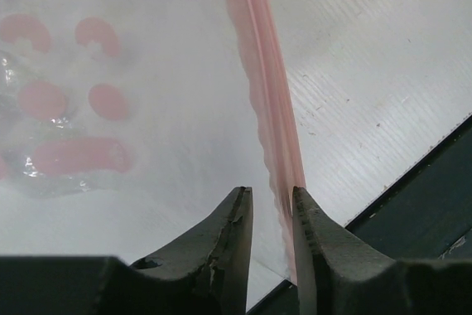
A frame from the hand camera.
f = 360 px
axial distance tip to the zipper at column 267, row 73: 0.12m.
